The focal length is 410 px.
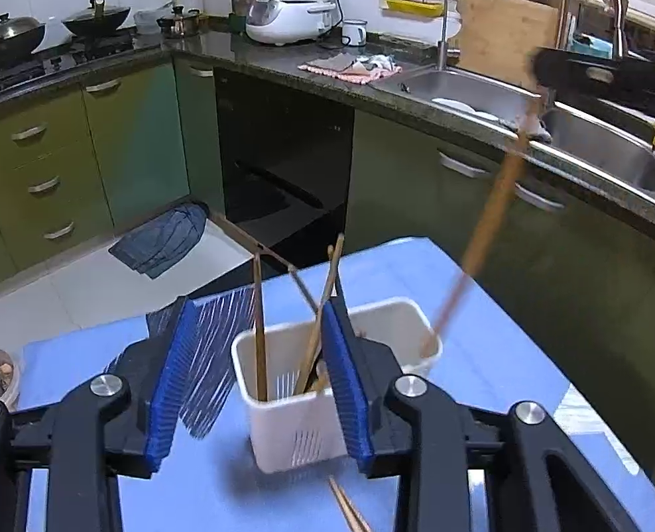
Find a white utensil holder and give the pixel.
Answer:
[327, 392]

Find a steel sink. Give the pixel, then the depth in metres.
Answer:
(492, 96), 1.001 metres

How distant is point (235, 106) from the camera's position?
1.26 meters

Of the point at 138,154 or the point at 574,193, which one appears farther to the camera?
the point at 138,154

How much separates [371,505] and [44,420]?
1.139 feet

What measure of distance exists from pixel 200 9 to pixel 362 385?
2213mm

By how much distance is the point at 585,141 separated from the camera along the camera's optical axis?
2.695 ft

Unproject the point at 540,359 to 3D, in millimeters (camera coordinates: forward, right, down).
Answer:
(468, 278, 127)

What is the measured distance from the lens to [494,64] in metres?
1.10

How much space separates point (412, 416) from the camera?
0.08m

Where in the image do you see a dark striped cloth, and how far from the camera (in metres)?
(208,359), 0.443 metres

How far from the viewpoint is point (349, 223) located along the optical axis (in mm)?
1189

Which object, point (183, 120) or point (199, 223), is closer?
point (183, 120)

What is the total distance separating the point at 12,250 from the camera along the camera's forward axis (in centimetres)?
124.3

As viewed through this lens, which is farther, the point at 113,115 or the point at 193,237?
the point at 193,237

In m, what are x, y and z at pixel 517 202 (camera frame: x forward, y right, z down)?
(0.791, 0.406, -0.119)

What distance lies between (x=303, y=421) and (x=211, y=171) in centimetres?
148.6

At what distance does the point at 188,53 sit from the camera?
4.212 feet

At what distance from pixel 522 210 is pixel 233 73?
958 millimetres

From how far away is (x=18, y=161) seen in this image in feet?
3.58
